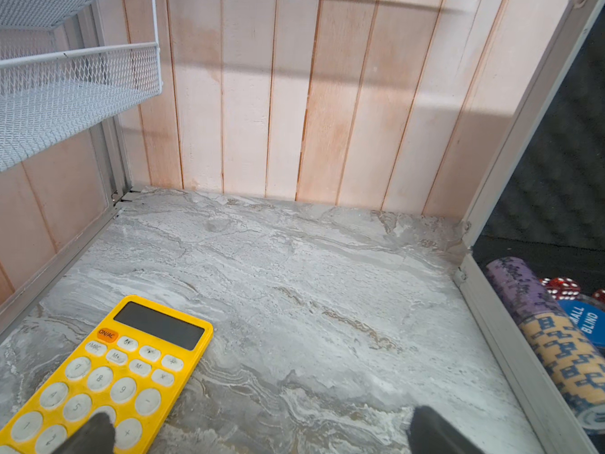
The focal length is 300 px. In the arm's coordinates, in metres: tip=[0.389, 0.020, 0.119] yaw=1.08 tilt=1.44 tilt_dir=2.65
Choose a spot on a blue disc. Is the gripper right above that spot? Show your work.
Blue disc: at (591, 322)
Going straight down, the gripper lands: below the image
Gap right in the image ≈ 0.281 m
Gap up in the image ≈ 0.129 m
Image right, in the arm's axes = (cos(yaw), sin(yaw)) = (cos(1.08), sin(1.08)) = (0.471, 0.882)
Image up, in the arm's axes = (-sin(yaw), cos(yaw)) = (-0.882, 0.471)
Move = gap right × image right + gap up × image up = 0.281 × (0.471, 0.882) + 0.129 × (-0.882, 0.471) = (0.019, 0.309) m
Goal = tip + move = (0.389, 0.020) + (0.019, 0.309) = (0.408, 0.329) m
Distance to move = √(0.019² + 0.309²) = 0.310 m
Lined up (within 0.02 m)? 0.310 ≥ 0.02, so no
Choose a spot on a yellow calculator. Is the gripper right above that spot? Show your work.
Yellow calculator: at (99, 377)
Going straight down, the gripper lands: below the image
Gap right in the image ≈ -0.108 m
Gap up in the image ≈ 0.074 m
Image right, in the arm's axes = (cos(yaw), sin(yaw)) = (cos(1.08), sin(1.08)) = (0.471, 0.882)
Image up, in the arm's axes = (-sin(yaw), cos(yaw)) = (-0.882, 0.471)
Move = gap right × image right + gap up × image up = -0.108 × (0.471, 0.882) + 0.074 × (-0.882, 0.471) = (-0.116, -0.060) m
Goal = tip + move = (0.389, 0.020) + (-0.116, -0.060) = (0.273, -0.040) m
Distance to move = √((-0.116)² + (-0.060)²) = 0.131 m
Lined up (within 0.02 m)? 0.131 ≥ 0.02, so no
